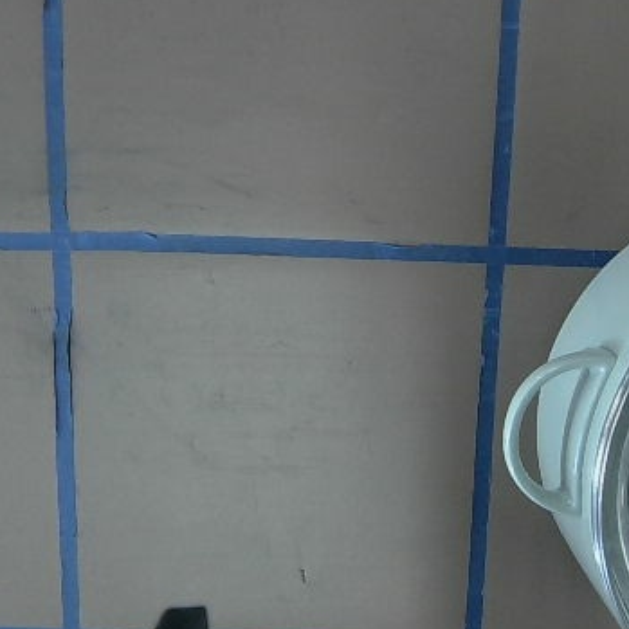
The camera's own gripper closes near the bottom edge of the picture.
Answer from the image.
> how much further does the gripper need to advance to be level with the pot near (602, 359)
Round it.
8in
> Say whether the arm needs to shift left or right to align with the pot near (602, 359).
Right
